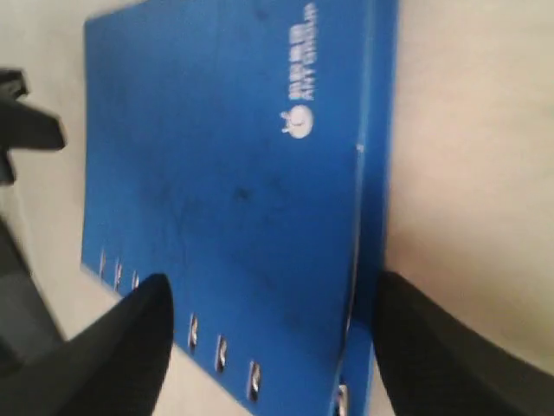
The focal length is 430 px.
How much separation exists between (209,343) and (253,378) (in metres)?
0.025

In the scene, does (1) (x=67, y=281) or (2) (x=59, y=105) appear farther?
(1) (x=67, y=281)

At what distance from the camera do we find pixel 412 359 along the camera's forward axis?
0.092m

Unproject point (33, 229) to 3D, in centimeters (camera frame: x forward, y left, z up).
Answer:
(40.4, 22.7, -3.7)

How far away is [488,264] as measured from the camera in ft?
0.348

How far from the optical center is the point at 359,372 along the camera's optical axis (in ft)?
0.400

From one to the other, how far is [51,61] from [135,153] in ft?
0.538

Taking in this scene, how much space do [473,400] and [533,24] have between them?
3.05 inches

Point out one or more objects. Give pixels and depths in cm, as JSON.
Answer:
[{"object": "binder", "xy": [226, 156], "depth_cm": 14.8}]

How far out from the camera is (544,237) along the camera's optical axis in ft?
0.316

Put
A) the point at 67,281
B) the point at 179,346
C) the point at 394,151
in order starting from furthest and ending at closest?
the point at 67,281 > the point at 179,346 > the point at 394,151

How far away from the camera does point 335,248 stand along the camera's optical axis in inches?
4.57

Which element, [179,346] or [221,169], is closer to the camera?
[221,169]

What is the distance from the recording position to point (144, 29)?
0.185 m

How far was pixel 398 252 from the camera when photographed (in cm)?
12.4

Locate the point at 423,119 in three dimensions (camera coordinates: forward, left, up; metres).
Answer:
(0.114, -0.039, 0.019)

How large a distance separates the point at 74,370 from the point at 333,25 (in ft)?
0.316

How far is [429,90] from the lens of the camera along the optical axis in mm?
111
